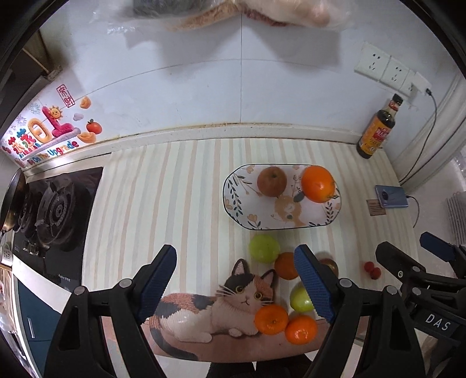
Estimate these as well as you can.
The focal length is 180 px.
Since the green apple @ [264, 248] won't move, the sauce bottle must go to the left in the image to meet it.
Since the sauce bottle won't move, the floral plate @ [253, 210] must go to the right in the image to meet it.
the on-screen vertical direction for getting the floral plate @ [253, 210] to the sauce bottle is up
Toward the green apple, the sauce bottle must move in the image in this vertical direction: down.
